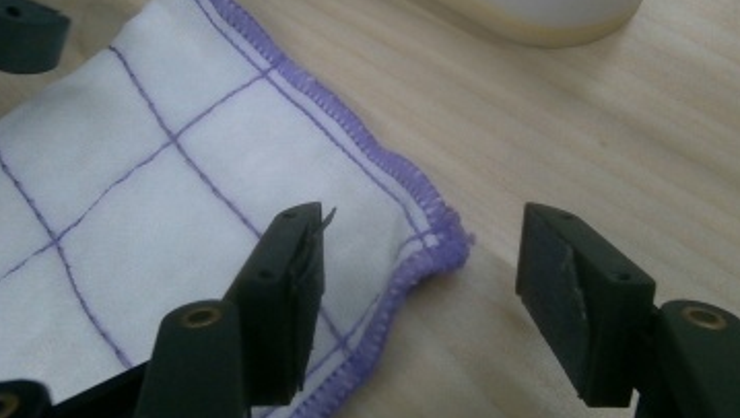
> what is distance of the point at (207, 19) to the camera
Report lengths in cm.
16.1 cm
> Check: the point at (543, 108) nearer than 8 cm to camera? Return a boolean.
false
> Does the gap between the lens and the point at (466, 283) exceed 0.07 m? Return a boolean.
true
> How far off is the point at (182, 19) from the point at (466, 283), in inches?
5.4 in
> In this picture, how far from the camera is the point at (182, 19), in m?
0.164 m
